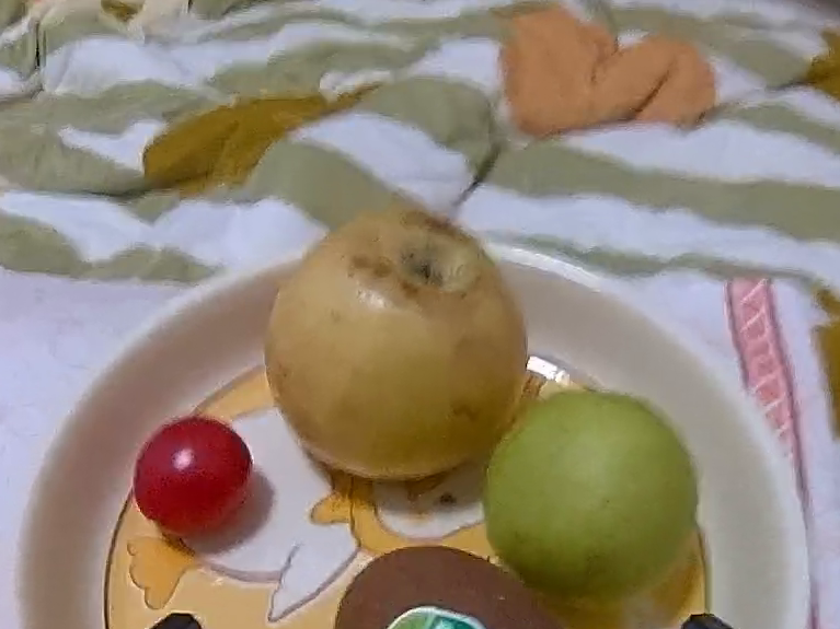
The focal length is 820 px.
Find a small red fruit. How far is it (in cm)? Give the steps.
Location: (193, 477)
Endpoints: (167, 536), (218, 420)
Apparent size = √((218 − 167)² + (536 − 420)²) = 127 px
True size ≈ 3.4 cm
Distance = focal length × true size / apparent size = 820 × 3.4 / 127 = 22.0 cm
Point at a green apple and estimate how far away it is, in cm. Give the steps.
Location: (590, 496)
Endpoints: (509, 431), (677, 565)
Apparent size = √((677 − 509)² + (565 − 431)²) = 215 px
True size ≈ 5.0 cm
Distance = focal length × true size / apparent size = 820 × 5.0 / 215 = 19.1 cm
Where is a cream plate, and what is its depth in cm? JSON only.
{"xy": [75, 459], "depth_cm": 21.0}
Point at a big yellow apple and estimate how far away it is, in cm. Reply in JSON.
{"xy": [394, 344], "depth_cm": 19.4}
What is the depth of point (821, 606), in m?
0.202
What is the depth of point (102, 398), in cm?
21.9
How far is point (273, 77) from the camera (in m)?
0.744
